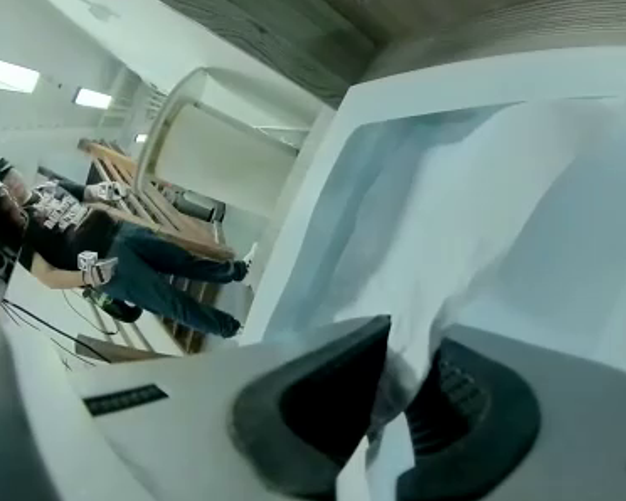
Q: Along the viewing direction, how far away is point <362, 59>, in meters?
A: 0.314 m
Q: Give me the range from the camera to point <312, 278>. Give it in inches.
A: 8.6 in
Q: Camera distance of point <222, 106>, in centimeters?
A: 210.0 cm
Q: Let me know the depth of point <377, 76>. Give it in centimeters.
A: 28.7 cm
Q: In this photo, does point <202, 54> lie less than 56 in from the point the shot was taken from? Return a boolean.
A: True
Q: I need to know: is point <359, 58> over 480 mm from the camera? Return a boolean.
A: False
